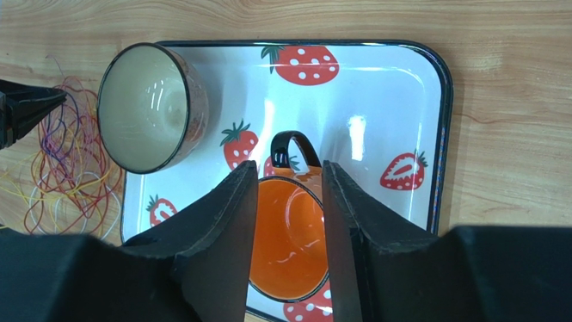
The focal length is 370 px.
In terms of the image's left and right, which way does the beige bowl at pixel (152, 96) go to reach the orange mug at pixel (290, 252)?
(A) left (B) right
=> (B)
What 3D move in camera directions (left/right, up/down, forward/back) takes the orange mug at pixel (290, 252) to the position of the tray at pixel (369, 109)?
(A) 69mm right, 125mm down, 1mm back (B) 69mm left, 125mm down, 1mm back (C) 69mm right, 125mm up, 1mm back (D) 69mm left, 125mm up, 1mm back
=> (C)
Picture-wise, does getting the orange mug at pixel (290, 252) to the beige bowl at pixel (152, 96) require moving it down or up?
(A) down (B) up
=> (B)
